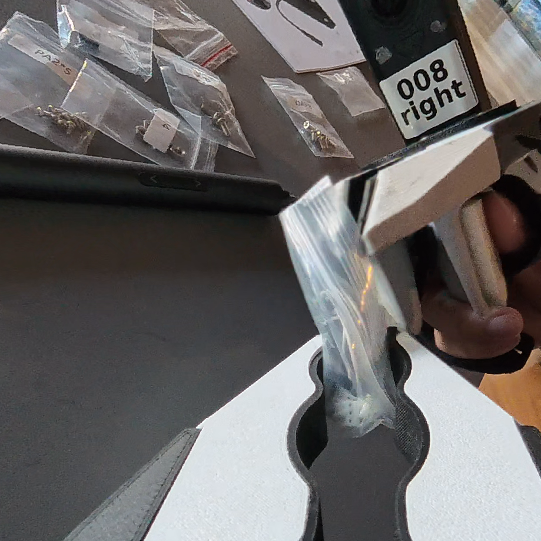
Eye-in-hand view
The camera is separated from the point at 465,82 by 233 mm.
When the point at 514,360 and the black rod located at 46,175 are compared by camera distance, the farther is the point at 514,360.
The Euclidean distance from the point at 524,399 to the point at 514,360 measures 2428 mm.
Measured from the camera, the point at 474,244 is 149 mm away.
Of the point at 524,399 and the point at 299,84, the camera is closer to the point at 299,84.
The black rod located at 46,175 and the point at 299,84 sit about 224 mm from each other.
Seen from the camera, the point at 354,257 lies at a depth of 114 mm.
